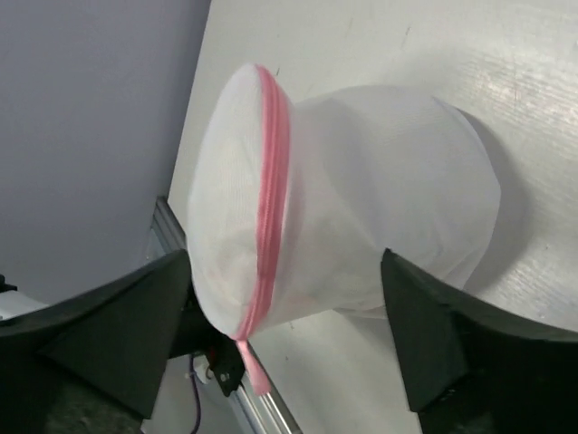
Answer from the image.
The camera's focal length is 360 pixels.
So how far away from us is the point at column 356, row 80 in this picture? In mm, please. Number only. 311
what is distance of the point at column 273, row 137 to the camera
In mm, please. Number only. 158
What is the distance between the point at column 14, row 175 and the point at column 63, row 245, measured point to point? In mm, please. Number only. 157
